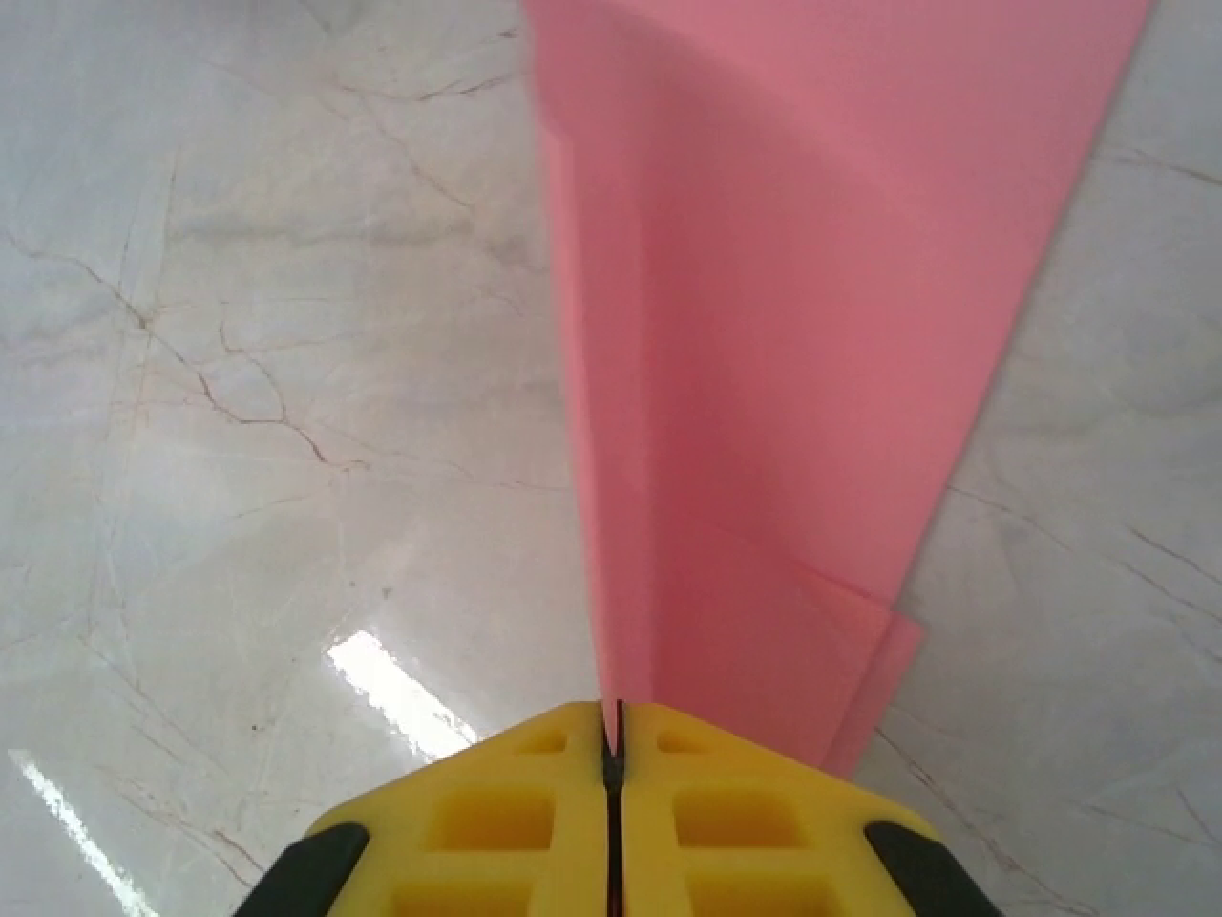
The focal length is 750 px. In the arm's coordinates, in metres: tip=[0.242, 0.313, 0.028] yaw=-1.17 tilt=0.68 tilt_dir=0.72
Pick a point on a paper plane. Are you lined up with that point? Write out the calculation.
Paper plane: pixel (802, 325)
Spot straight below the gripper: (644, 720)
Offset right in the image: about 0.026 m
Offset up in the image: about 0.057 m
Image right, in the arm's axes = (cos(yaw), sin(yaw)) = (cos(-1.17), sin(-1.17)) = (0.390, -0.921)
Image up, in the arm's axes = (-sin(yaw), cos(yaw)) = (0.921, 0.390)
Move = offset right * image right + offset up * image up = 0.026 * (0.390, -0.921) + 0.057 * (0.921, 0.390) = (0.063, -0.002) m
New position = tip + move = (0.242, 0.313) + (0.063, -0.002) = (0.305, 0.311) m
Distance to move = sqrt(0.063^2 + (-0.002)^2) = 0.063 m
Lined up (within 0.02 m)? 0.063 >= 0.02, so no
